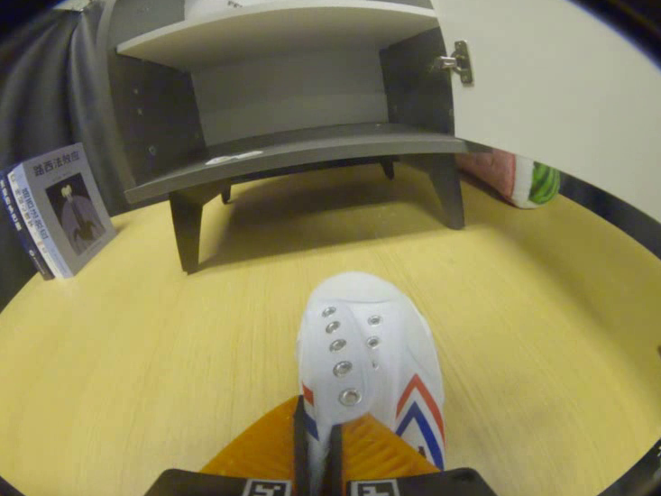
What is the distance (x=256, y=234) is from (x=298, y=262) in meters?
0.112

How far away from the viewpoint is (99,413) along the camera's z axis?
14.1 centimetres

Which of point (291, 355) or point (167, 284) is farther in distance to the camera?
point (167, 284)

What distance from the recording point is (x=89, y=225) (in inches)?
16.85

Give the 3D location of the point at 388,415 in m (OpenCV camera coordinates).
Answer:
(0.026, 0.083, 0.108)

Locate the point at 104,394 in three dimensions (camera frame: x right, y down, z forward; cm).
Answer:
(-18.8, 12.9, 15.9)

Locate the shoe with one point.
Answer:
(366, 356)

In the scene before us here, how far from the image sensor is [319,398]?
11.5 centimetres

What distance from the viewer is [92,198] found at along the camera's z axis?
1.428ft

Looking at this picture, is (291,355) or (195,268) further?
(195,268)

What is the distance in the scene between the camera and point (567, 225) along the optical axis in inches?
13.88

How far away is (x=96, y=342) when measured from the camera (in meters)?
0.219

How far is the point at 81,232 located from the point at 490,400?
64.0 cm

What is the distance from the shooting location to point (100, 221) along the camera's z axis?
0.461m

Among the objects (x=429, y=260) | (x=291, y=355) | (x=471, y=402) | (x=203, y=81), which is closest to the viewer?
(x=471, y=402)

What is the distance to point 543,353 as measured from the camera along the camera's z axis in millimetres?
165

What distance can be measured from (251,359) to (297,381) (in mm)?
43

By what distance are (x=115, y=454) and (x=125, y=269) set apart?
32.0 centimetres
